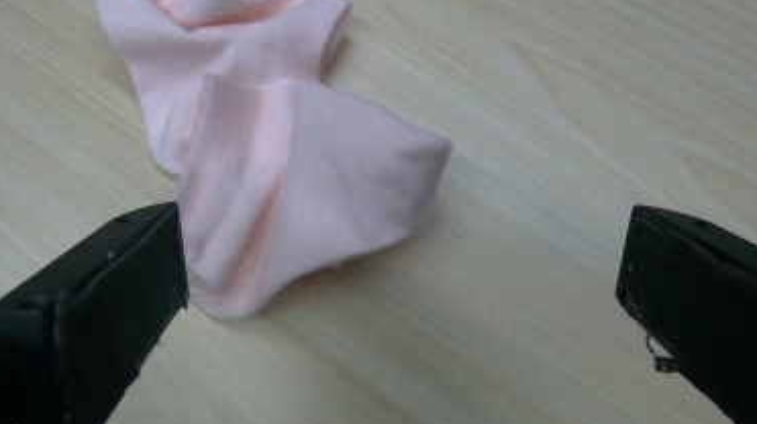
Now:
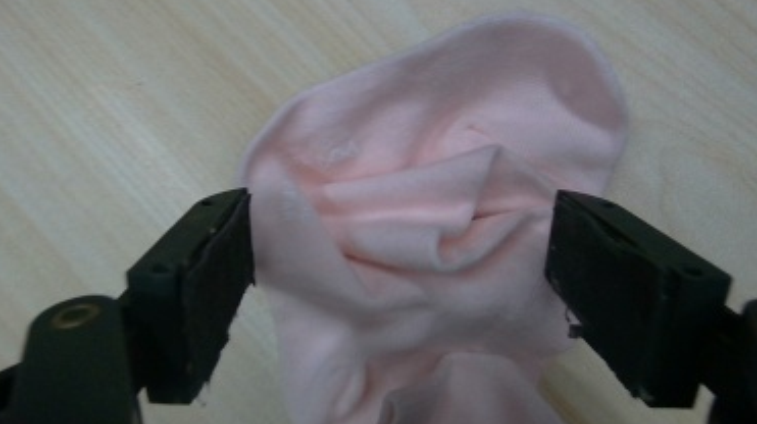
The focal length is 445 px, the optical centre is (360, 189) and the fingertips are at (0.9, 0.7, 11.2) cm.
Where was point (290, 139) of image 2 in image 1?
out of view
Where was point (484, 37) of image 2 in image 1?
out of view
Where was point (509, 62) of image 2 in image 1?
out of view
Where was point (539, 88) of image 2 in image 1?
out of view
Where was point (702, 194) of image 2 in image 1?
out of view
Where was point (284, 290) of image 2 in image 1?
[139, 58]
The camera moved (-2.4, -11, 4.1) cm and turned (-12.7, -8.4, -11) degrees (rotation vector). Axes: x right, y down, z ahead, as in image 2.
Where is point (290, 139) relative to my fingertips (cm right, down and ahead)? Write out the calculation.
Same point in image 1: out of view, so can't triangulate
Depth ~ 11.0 cm
Right of the camera = (x - centre x) * depth / focal length = (290 - 360) * 11.0 / 445 = -1.7 cm
Down from the camera = (y - centre y) * depth / focal length = (139 - 189) * 11.0 / 445 = -1.2 cm
Offset = (right, down, depth) - fingertips = (-1.7, -1.2, 11.0) - (0.9, 0.7, 11.2) = (-2.6, -1.9, -0.2) cm
Between the fingers? no
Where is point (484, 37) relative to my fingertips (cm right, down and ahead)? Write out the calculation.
Same point in image 1: out of view, so can't triangulate
Depth ~ 10.2 cm
Right of the camera = (x - centre x) * depth / focal length = (484 - 360) * 10.2 / 445 = 2.8 cm
Down from the camera = (y - centre y) * depth / focal length = (37 - 189) * 10.2 / 445 = -3.5 cm
Offset = (right, down, depth) - fingertips = (2.8, -3.5, 10.2) - (0.9, 0.7, 11.2) = (1.9, -4.2, -1.0) cm
Between the fingers? no
